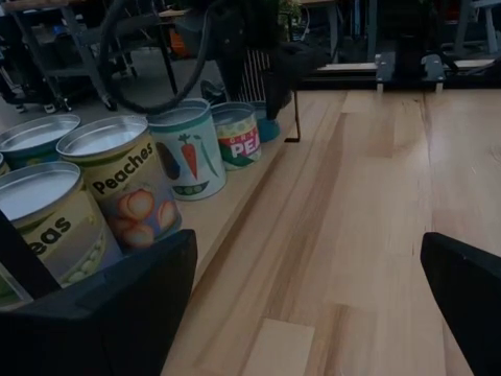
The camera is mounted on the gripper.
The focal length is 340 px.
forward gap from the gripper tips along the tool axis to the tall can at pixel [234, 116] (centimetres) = 28
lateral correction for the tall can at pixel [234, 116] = left
